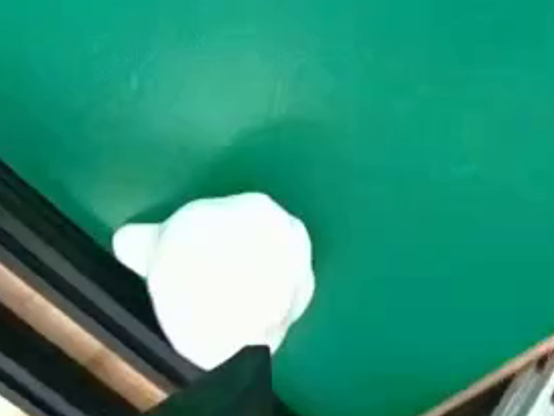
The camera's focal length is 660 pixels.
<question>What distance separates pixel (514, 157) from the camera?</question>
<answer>Roughly 8.4 in.</answer>
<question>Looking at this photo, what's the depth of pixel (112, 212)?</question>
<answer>9.9 in.</answer>
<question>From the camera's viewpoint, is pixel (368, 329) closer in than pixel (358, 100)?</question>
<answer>no</answer>
